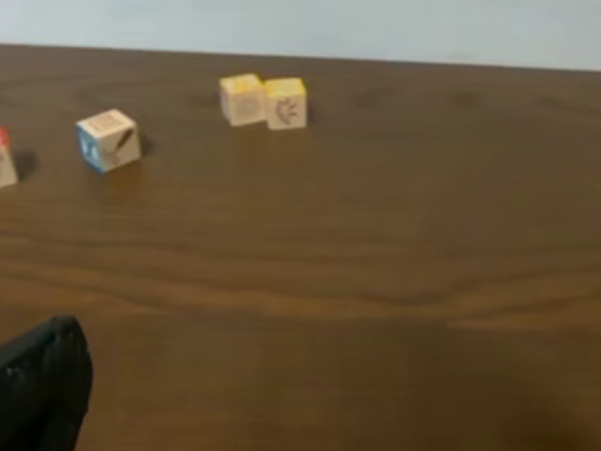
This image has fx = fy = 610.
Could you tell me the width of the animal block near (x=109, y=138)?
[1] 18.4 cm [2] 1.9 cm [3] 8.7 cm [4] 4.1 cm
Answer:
[4]
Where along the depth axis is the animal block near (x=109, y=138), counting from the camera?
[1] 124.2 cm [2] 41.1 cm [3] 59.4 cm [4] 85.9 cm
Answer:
[2]
